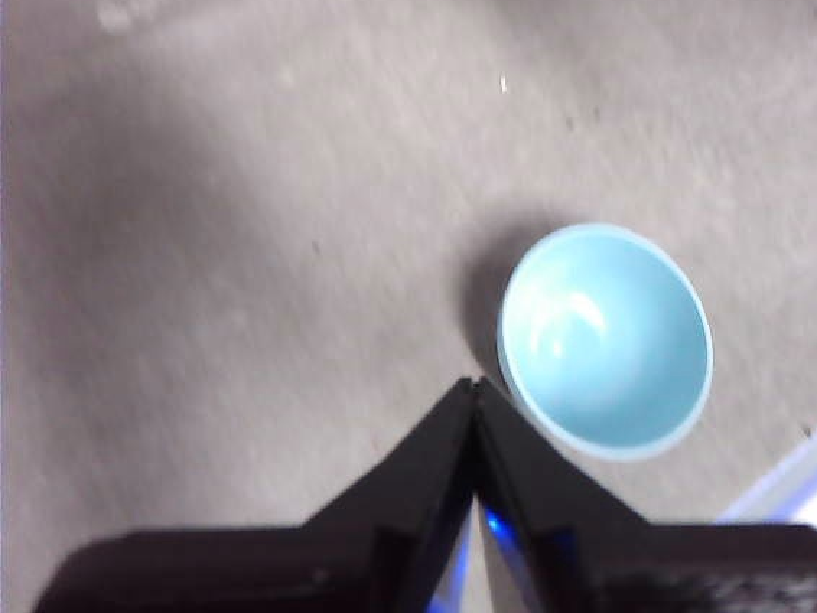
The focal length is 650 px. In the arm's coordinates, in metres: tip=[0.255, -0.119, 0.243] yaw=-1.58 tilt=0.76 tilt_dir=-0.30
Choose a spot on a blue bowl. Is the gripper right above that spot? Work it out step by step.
Blue bowl: pixel (604, 342)
Going straight down, the gripper lands at: (355, 486)
Gap right in the picture ≈ 0.141 m
Gap up in the picture ≈ 0.082 m
Picture right, in the arm's axes = (cos(yaw), sin(yaw)) = (cos(-1.58), sin(-1.58)) = (-0.009, -1.000)
Picture up, in the arm's axes = (-sin(yaw), cos(yaw)) = (1.000, -0.009)
Move = gap right · picture right + gap up · picture up = 0.141 · (-0.009, -1.000) + 0.082 · (1.000, -0.009) = (0.081, -0.142) m
Target = tip + move = (0.255, -0.119) + (0.081, -0.142) = (0.336, -0.261) m
Length of the move = √(0.081² + (-0.142)²) = 0.163 m
Lined up (within 0.02 m)? 0.163 ≥ 0.02, so no
